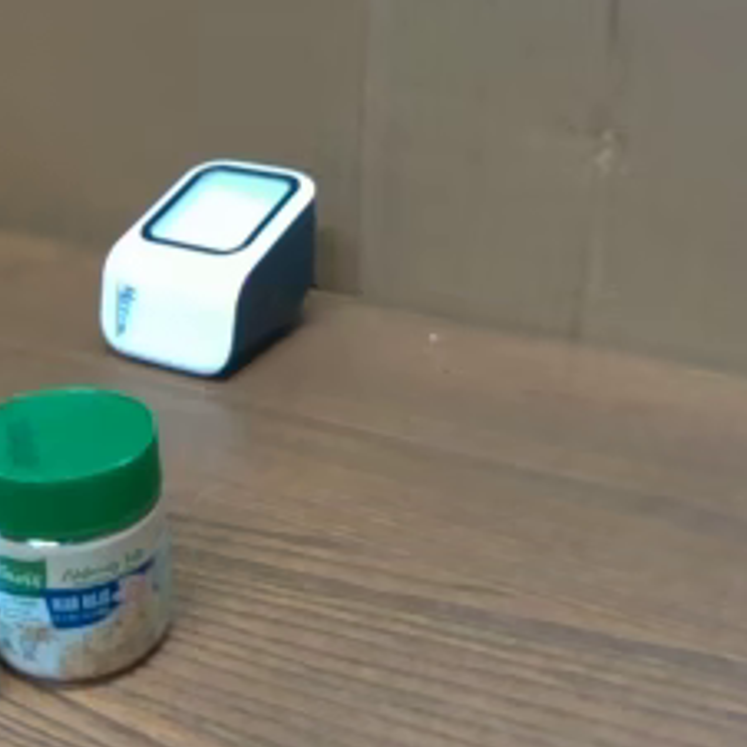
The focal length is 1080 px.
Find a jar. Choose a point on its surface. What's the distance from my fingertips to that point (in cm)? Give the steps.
Where the fingertips would meet: pixel (292, 740), depth ~ 9.5 cm
Jar: pixel (64, 477), depth ~ 34.1 cm
Ahead = object depth - fingertip depth = 34.1 - 9.5 = 24.6 cm
Right of the fingertips ~ -7.3 cm
Down from the fingertips ~ 0.7 cm
Straight-line distance = sqrt(ahead**2 + right**2 + down**2) = sqrt(24.6**2 + (-7.3)**2 + 0.7**2) = 25.7 cm
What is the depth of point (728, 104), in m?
0.564
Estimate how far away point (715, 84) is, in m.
0.564
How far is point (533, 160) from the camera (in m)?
0.626
